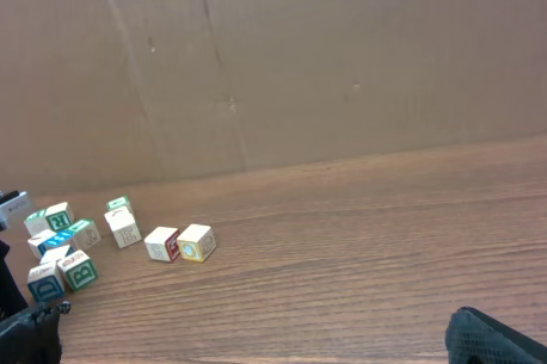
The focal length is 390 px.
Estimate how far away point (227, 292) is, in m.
0.384
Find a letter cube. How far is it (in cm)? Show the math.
Position in the image: (196, 240)
Edges: (183, 256), (210, 229)
Apparent size = √((210 - 183)² + (256 - 229)²) = 38 px
Real size ≈ 4.6 cm
Depth = focal length · real size / apparent size = 390 · 4.6 / 38 = 47.2 cm
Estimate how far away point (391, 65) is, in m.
0.546
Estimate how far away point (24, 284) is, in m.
0.477
